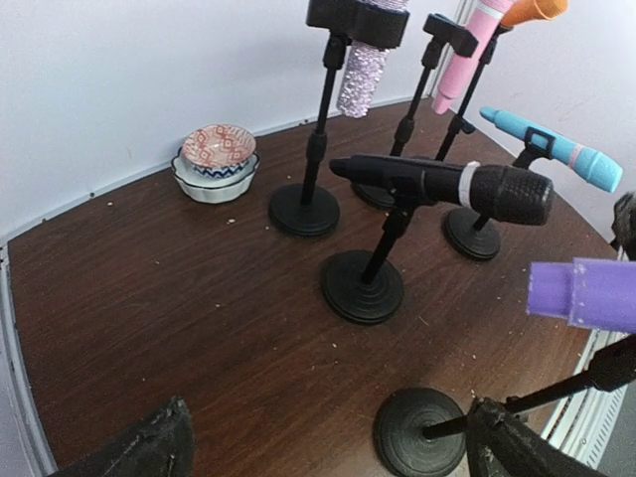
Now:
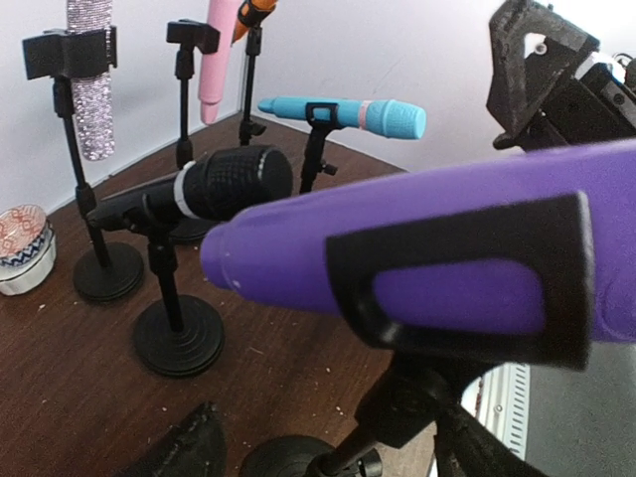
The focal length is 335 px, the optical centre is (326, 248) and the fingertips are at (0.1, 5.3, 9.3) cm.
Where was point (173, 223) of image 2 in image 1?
[435, 201]
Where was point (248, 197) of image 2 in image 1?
[527, 213]
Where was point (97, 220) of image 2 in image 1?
[349, 170]
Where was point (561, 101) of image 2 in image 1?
out of view
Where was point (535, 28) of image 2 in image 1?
out of view
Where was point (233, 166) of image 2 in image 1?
[524, 184]
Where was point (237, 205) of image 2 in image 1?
[516, 214]
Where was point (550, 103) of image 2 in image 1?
out of view
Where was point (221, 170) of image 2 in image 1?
[514, 184]
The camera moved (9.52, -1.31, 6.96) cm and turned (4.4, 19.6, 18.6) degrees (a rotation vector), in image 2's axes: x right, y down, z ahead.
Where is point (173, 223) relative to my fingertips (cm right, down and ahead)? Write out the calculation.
Match in image 1: (435, 201)
Lens distortion: too large to triangulate
Depth ≈ 22.8 cm
Right of the camera ≈ -11.3 cm
Down from the camera ≈ -1.9 cm
From the fingertips = (right, down, depth) - fingertips = (-11.3, -1.9, 22.8) - (0.1, 5.3, 9.3) = (-11.4, -7.2, 13.5) cm
Is that point where the fingertips would close? no
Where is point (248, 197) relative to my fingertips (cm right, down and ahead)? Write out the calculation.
Match in image 1: (527, 213)
Lens distortion: too large to triangulate
Depth ≈ 17.3 cm
Right of the camera = (x - centre x) * depth / focal length = (248 - 326) * 17.3 / 335 = -4.0 cm
Down from the camera = (y - centre y) * depth / focal length = (197 - 248) * 17.3 / 335 = -2.6 cm
From the fingertips = (right, down, depth) - fingertips = (-4.0, -2.6, 17.3) - (0.1, 5.3, 9.3) = (-4.1, -7.9, 8.0) cm
Is that point where the fingertips would close? no
